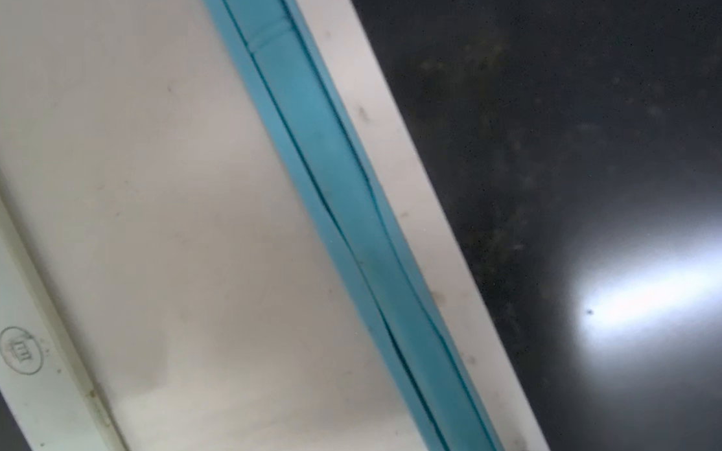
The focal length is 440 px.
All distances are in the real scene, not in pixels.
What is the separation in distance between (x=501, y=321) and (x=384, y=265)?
0.026 m

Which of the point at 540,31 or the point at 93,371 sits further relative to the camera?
the point at 93,371

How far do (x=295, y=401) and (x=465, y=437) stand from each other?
0.039 meters

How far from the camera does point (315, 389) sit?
100mm

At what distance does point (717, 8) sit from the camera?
0.237ft

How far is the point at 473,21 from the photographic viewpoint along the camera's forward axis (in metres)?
0.076

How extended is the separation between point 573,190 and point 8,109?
0.117 metres

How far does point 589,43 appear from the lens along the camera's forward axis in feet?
0.247

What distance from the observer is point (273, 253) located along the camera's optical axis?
9.2cm

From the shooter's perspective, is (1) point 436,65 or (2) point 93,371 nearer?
(1) point 436,65

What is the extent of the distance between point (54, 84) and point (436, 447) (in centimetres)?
11.2

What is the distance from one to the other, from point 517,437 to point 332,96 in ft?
0.256

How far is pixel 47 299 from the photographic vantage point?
10.3 cm

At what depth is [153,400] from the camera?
0.352 feet

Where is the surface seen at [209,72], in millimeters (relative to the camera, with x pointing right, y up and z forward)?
(-30, 28, 83)

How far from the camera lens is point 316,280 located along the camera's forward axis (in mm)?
93

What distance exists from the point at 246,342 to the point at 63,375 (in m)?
0.053

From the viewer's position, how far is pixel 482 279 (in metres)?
0.088

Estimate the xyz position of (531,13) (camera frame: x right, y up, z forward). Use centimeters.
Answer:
(2.8, 3.3, 7.5)

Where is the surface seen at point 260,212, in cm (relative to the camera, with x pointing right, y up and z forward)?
(-2.1, 0.3, 9.0)

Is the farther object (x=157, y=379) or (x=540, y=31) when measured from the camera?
(x=157, y=379)
